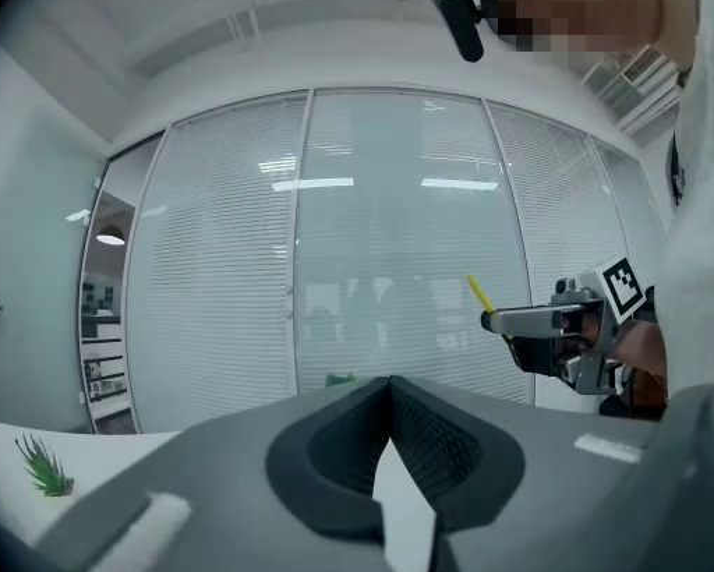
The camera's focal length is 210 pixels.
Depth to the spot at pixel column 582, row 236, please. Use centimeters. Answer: around 80.5 cm
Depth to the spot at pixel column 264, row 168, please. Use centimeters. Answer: around 97.9 cm
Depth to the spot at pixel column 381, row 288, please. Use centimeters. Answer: around 85.1 cm
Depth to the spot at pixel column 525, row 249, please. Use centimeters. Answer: around 81.9 cm
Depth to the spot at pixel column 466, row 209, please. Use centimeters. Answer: around 86.4 cm
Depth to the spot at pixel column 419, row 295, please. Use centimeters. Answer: around 83.6 cm
